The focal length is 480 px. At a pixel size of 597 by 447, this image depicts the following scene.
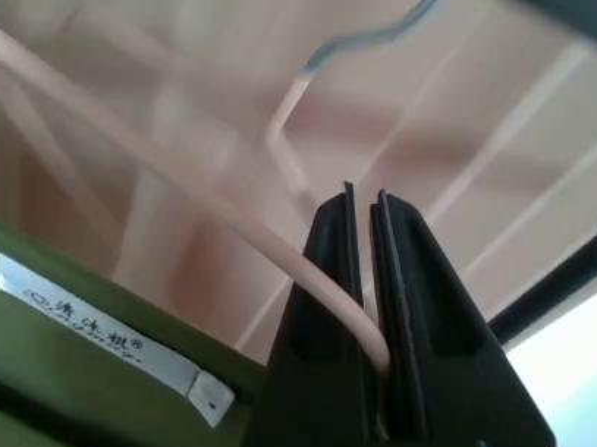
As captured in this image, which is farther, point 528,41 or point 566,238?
point 566,238

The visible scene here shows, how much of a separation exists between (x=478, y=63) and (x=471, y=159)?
16.4cm

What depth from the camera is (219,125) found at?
1.522 ft

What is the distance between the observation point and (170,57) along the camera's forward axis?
0.396 meters

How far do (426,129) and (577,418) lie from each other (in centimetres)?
84.0

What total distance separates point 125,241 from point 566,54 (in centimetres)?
55.2

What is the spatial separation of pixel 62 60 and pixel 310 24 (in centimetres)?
19.6

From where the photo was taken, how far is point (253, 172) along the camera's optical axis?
0.525 metres

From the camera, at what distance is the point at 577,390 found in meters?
0.998

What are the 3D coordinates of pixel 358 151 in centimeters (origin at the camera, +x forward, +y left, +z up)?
(54.8, -7.0, 8.2)

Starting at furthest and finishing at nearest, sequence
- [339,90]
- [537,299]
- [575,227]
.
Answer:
[575,227]
[339,90]
[537,299]

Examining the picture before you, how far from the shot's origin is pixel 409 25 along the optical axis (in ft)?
1.377

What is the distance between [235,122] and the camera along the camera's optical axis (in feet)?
1.529

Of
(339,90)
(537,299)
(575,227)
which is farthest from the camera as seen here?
(575,227)

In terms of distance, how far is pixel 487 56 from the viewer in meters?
0.493

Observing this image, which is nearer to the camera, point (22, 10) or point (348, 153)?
point (22, 10)

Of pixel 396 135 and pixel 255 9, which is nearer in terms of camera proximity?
pixel 255 9

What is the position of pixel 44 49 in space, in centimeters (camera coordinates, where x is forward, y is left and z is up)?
(36.1, 18.4, 12.7)

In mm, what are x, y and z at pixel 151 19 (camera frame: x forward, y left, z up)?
(367, 109, 153)

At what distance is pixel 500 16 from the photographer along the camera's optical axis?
1.501 ft

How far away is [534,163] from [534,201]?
10.4cm

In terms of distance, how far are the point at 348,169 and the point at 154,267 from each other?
268mm

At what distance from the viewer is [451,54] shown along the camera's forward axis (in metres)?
0.476
